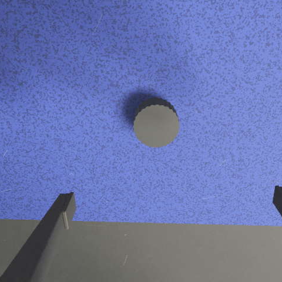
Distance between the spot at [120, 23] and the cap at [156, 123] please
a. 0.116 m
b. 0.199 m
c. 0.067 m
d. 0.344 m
c
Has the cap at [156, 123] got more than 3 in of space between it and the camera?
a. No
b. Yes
b
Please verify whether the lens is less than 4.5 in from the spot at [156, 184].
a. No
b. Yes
a
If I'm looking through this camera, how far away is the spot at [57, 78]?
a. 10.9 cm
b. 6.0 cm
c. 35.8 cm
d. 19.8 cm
d
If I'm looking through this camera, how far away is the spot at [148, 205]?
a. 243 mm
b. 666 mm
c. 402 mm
a
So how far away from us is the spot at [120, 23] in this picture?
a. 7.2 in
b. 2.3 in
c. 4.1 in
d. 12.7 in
a
